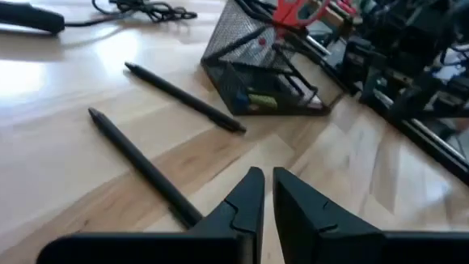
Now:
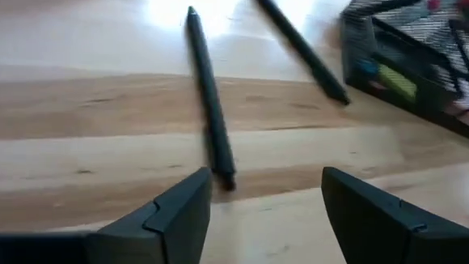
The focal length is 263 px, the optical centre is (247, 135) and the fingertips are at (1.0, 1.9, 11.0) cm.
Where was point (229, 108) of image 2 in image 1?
[175, 179]
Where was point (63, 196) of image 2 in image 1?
out of view
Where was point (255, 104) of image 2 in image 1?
[190, 166]
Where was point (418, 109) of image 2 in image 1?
[283, 111]
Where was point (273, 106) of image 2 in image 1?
[203, 159]
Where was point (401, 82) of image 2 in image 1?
[265, 98]
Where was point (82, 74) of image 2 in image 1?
[44, 219]
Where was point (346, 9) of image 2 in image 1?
[203, 56]
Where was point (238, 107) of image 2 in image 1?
[181, 174]
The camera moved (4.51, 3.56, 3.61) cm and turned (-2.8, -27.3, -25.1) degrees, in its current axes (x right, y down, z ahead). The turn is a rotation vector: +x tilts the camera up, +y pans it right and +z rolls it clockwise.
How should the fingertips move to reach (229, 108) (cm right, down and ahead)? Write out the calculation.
In image 1: (175, 179)
Lens distortion: small
With the camera's turn undone = (175, 179) rotated by (2.8, 27.3, 25.1) degrees = (290, 158)
Disparity in x = 290 − 229 = 61 px
Pixels from centre = 290 − 247 = 43 px
Depth = (focal length × move right − pixels from centre × move ahead) / disparity = (263 × 4.51 − 43 × 3.61) / 61 = (1186.13 − 155.23) / 61 = 1030.9 / 61 = 16.9 cm
Right of the camera = (x − centre x) × depth / focal length = (229 − 247) × 16.9 / 263 = -1.2 cm
Down from the camera = (y − centre y) × depth / focal length = (108 − 135) × 16.9 / 263 = -1.7 cm
From the fingertips = (right, down, depth) − fingertips = (-1.2, -1.7, 16.9) − (1.0, 1.9, 11.0) = (-2.2, -3.6, 5.9) cm
Would the fingertips close on that exact spot? no
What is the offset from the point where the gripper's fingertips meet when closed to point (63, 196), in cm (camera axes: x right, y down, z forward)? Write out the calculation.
In image 1: out of view, so can't triangulate
Depth ≈ 11.2 cm
Right of the camera ≈ -8.0 cm
Down from the camera ≈ 2.6 cm
From the fingertips = (right, down, depth) − fingertips = (-8.0, 2.6, 11.2) − (1.0, 1.9, 11.0) = (-9.0, 0.7, 0.2) cm
Would the fingertips close on that exact spot? no
